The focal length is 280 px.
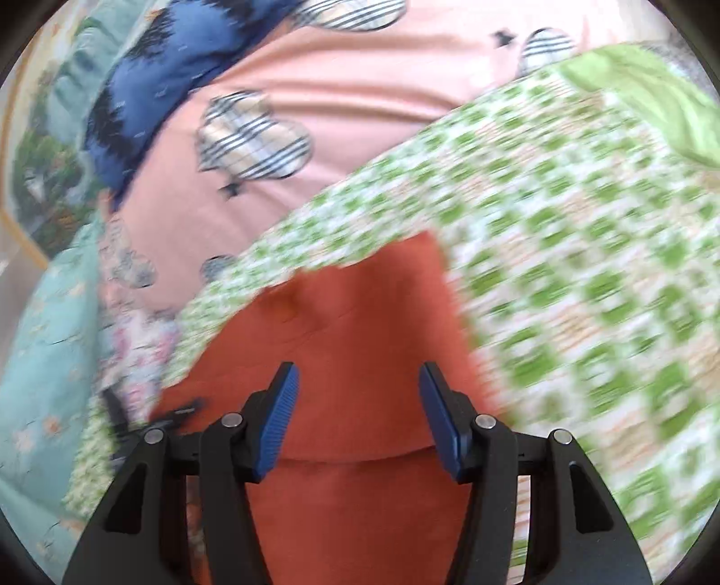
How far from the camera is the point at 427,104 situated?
35.1cm

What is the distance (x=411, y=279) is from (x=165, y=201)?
509mm

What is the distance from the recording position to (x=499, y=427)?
2.72 inches

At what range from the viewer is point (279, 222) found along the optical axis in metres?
0.49

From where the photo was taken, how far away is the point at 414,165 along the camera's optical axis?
1.213ft

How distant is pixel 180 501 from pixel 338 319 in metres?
0.28

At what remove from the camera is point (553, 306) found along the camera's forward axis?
0.17 metres

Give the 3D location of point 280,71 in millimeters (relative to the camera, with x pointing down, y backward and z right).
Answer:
(-365, -323, -124)

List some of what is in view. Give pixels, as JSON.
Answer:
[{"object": "dark blue cloth", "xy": [149, 86]}]

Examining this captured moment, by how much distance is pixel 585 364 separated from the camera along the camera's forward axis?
0.14 meters

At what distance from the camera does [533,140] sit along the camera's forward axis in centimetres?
25.0

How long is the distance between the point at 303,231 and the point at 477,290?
32.3cm

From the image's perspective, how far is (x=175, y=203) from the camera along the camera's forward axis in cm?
44.9

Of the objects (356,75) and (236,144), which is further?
(236,144)

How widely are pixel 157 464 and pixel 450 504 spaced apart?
167mm

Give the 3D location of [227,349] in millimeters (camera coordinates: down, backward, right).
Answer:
(91, -445, -228)

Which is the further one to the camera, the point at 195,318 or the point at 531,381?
the point at 195,318

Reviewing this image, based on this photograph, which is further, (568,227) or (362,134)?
(362,134)
